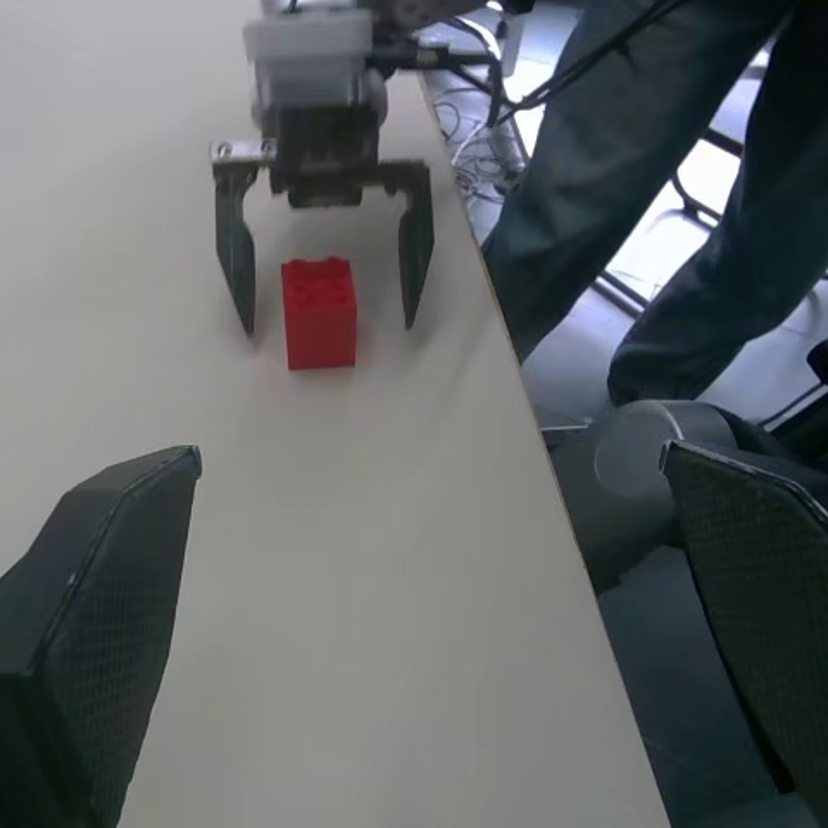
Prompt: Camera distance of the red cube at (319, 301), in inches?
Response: The red cube at (319, 301) sits about 11.4 inches away.

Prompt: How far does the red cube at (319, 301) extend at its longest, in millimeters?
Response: close to 47 millimeters

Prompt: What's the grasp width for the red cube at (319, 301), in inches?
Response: About 1.2 inches, judging by the image.

